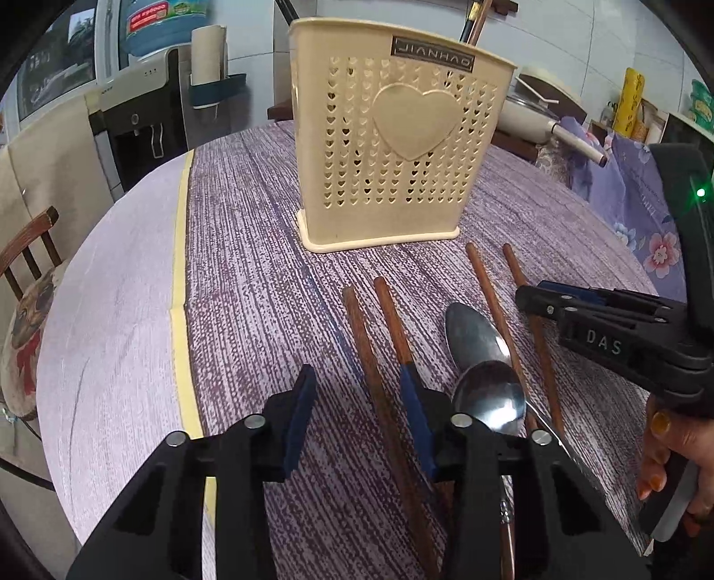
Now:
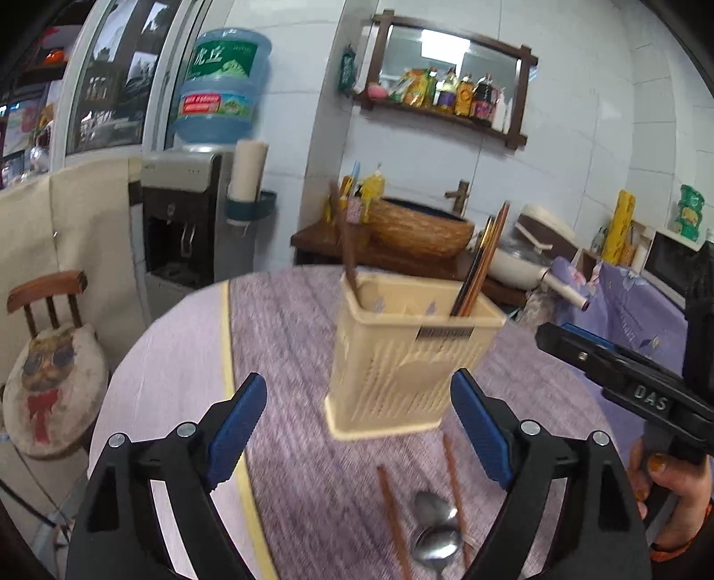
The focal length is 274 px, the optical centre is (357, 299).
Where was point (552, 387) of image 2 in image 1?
[584, 223]
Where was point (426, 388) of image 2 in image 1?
[428, 150]
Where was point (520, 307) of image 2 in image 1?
[532, 160]
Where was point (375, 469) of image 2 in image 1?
[372, 284]
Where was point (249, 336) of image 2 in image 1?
[211, 177]
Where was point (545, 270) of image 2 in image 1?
[554, 123]
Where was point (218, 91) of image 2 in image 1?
[165, 1]
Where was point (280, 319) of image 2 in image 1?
[249, 158]
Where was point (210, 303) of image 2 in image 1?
[172, 167]
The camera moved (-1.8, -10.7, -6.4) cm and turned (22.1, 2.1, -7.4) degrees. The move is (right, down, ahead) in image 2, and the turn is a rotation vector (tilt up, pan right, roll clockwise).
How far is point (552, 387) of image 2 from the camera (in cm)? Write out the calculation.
In image 1: (584, 223)
Lens distortion: too large to triangulate
Depth ≈ 38.2 cm
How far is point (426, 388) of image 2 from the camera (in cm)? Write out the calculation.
In image 1: (428, 150)
Lens distortion: too large to triangulate
Depth ≈ 24.0 cm
